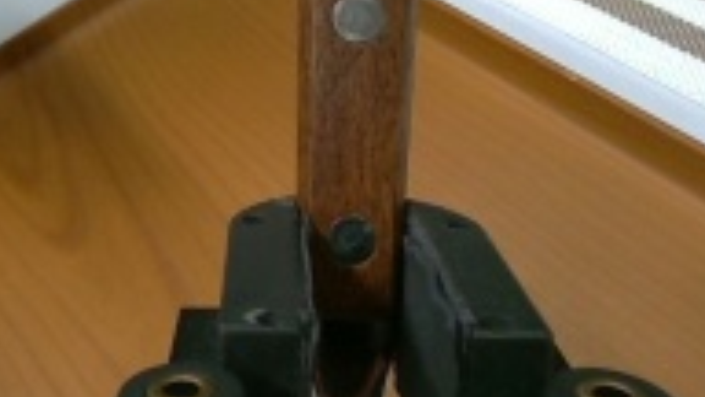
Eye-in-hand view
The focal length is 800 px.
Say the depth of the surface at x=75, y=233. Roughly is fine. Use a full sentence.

From the viewpoint of this photo, the surface at x=75, y=233 is 25 centimeters away.

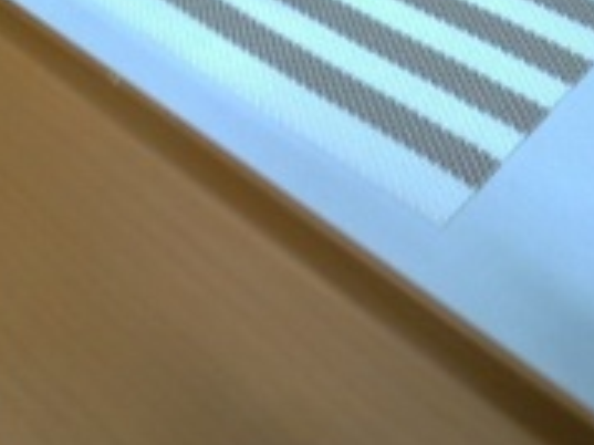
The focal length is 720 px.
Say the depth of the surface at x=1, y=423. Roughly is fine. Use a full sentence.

From the viewpoint of this photo, the surface at x=1, y=423 is 15 centimeters away.

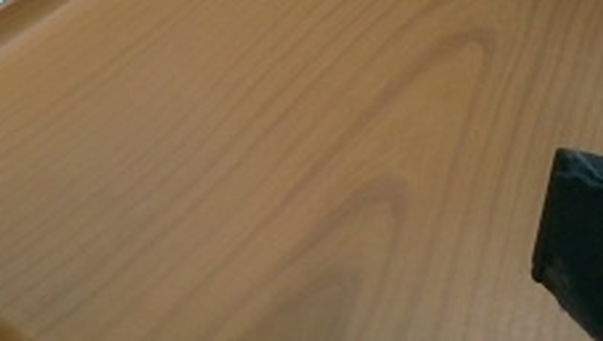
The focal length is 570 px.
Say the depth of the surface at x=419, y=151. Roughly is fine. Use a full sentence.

From the viewpoint of this photo, the surface at x=419, y=151 is 20 centimeters away.

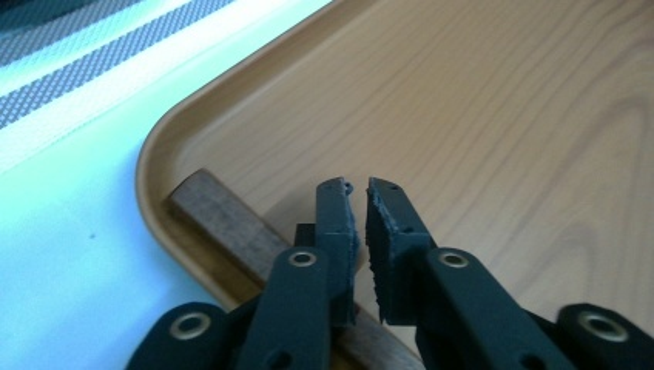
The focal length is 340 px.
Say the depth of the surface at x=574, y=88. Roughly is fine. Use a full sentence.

From the viewpoint of this photo, the surface at x=574, y=88 is 17 centimeters away.

